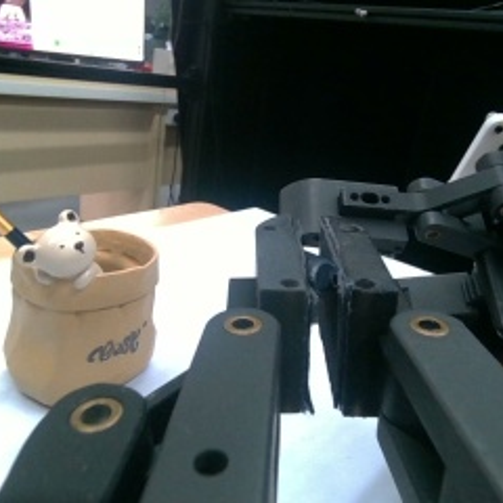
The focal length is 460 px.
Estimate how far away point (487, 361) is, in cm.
6.5
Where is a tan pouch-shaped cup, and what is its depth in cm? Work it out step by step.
Position in the image: (80, 332)
Edge pixels: (11, 313), (151, 321)
Apparent size = √((151 - 11)² + (321 - 313)²) = 140 px
True size ≈ 7.3 cm
Distance from the camera = focal length · true size / apparent size = 460 · 7.3 / 140 = 24.0 cm
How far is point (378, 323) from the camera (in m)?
0.08
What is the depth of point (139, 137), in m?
1.79
